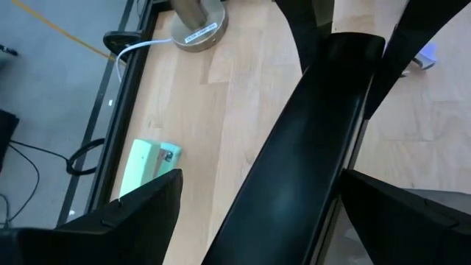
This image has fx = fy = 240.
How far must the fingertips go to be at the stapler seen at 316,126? approximately 3.4 cm
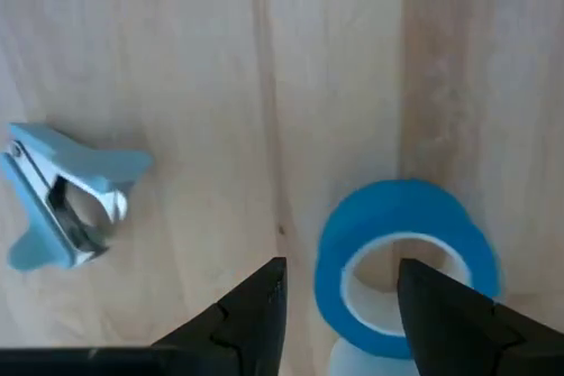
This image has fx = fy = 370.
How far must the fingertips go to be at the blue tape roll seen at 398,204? approximately 3.1 cm
